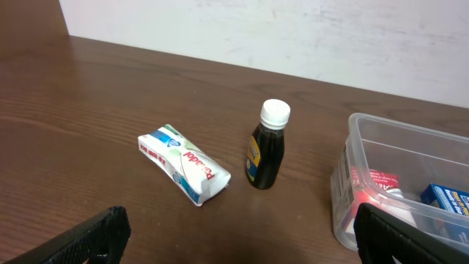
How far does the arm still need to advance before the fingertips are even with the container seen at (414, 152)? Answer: roughly 177 mm
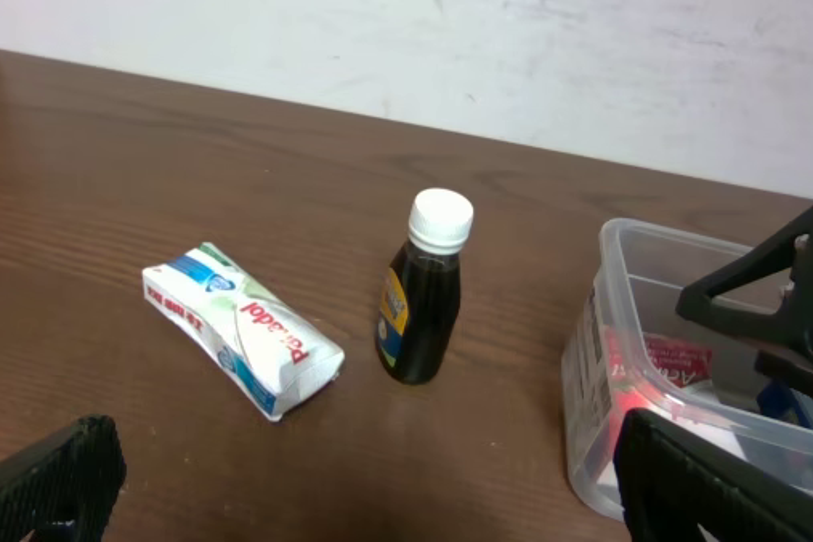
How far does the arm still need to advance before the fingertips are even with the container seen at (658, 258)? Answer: roughly 187 mm
